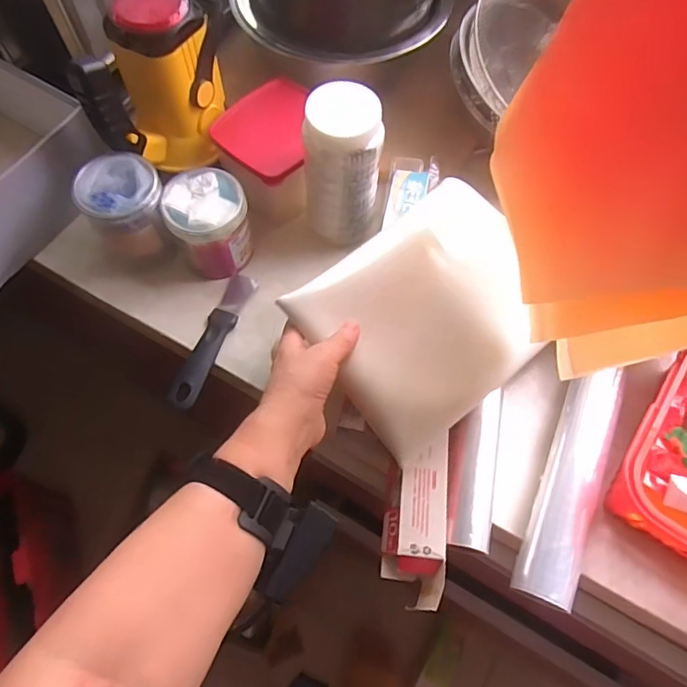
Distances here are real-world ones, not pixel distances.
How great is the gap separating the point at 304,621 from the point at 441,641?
11.28 inches

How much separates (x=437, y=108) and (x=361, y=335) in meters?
0.365

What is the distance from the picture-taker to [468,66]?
1.942ft

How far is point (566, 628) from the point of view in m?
0.632

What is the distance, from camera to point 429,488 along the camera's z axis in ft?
1.512

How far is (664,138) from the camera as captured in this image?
27.1 centimetres

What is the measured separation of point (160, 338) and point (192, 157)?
21.2cm

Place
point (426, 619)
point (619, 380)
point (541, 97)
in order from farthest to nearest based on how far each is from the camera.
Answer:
point (426, 619) > point (619, 380) > point (541, 97)

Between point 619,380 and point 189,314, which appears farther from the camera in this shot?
point 189,314

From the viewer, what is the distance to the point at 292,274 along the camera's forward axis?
24.12 inches

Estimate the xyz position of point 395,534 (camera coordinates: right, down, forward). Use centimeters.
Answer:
(4.5, 16.5, 45.2)

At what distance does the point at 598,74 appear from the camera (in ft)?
0.964

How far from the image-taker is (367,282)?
0.467 meters

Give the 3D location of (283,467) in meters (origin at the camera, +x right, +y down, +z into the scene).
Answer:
(-0.041, 0.085, 0.359)

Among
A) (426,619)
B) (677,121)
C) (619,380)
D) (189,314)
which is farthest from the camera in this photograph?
(426,619)

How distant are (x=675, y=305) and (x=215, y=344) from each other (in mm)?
412

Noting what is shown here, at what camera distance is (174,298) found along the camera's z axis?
58.5 cm

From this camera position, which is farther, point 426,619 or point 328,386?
point 426,619

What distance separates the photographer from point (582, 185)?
34.3 cm

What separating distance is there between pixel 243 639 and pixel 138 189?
816mm

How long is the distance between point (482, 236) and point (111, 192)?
37.0 centimetres

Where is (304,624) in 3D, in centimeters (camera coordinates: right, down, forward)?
(-8.4, 59.7, 111.4)
